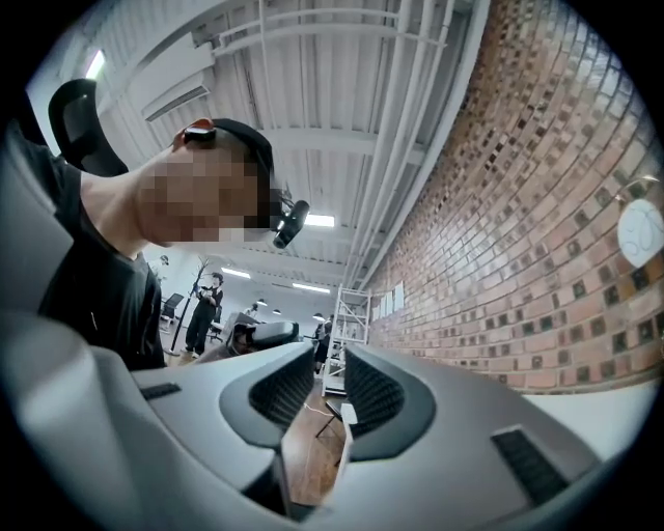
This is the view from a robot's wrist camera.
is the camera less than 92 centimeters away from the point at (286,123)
no
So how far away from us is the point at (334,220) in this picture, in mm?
2035 millimeters
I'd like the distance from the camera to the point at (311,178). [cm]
209.7 centimeters
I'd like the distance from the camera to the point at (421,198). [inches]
53.3 inches
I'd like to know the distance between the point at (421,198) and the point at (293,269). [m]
3.459 meters
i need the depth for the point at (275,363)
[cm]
7.2 centimeters
